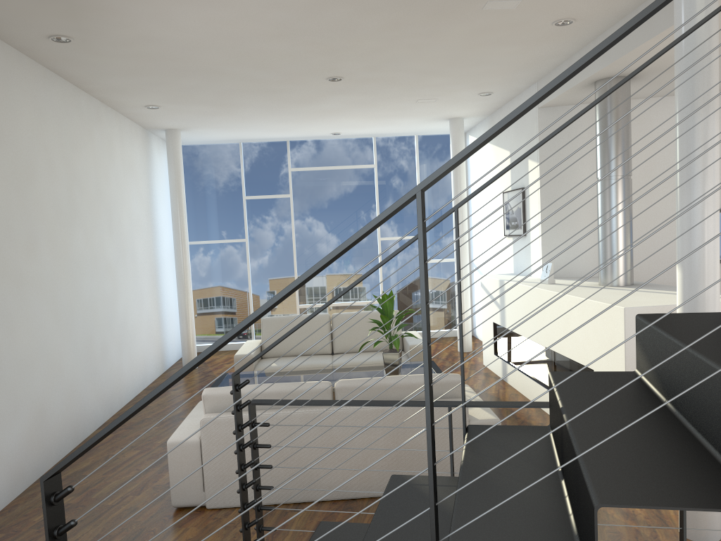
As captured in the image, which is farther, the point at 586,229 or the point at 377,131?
the point at 377,131

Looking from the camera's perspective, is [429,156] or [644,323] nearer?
[644,323]

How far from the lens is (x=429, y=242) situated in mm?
7467

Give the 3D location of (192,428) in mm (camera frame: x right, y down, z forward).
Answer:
(-837, 707, 3112)

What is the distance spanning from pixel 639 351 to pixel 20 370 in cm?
308

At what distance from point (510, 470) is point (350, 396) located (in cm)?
155

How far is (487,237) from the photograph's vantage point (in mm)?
6633

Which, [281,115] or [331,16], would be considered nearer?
[331,16]

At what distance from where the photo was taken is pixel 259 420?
2.94 m

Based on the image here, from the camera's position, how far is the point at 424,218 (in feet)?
3.30

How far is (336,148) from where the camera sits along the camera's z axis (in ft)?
24.0

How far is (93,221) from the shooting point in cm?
455

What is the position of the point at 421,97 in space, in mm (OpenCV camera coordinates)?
(516, -1604, 5293)

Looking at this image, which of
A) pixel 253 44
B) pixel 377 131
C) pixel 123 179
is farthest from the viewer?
pixel 377 131

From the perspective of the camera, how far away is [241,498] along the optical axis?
2.06 metres

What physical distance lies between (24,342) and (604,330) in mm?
3137

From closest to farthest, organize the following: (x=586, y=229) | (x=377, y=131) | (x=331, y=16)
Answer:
1. (x=331, y=16)
2. (x=586, y=229)
3. (x=377, y=131)

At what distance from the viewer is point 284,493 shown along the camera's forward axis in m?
2.98

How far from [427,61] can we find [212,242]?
153 inches

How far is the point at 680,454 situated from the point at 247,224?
21.4 feet

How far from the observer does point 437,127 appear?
687cm

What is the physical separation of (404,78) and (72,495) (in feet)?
11.4

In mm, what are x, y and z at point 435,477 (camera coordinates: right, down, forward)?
(126, 319, 1045)
